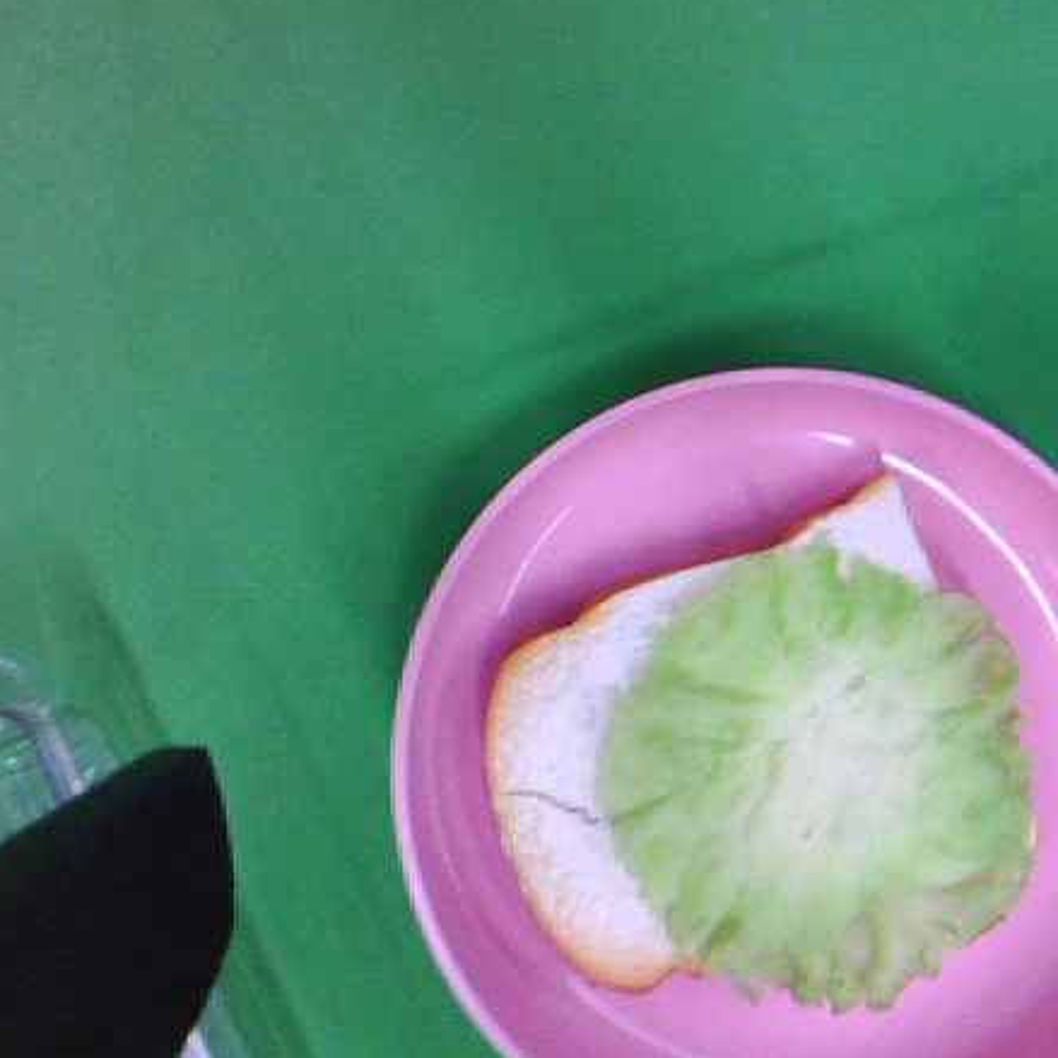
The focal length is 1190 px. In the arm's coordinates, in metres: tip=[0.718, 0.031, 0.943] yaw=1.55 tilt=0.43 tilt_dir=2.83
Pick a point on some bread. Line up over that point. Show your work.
Bread: at (557, 685)
Spot straight below the gripper: (594, 670)
Offset right in the picture: about -0.009 m
Offset up in the picture: about -0.004 m
Picture right, in the arm's axes = (cos(yaw), sin(yaw)) = (cos(1.55), sin(1.55)) = (0.021, 1.000)
Picture up, in the arm's axes = (-sin(yaw), cos(yaw)) = (-1.000, 0.021)
Move = offset right * picture right + offset up * picture up = -0.009 * (0.021, 1.000) + (-0.004) * (-1.000, 0.021) = (0.004, -0.009) m
New position = tip + move = (0.718, 0.031) + (0.004, -0.009) = (0.722, 0.022) m
Distance to move = sqrt(0.004^2 + (-0.009)^2) = 0.010 m
Lined up to begin with (within 0.02 m)? 0.010 < 0.02, so yes
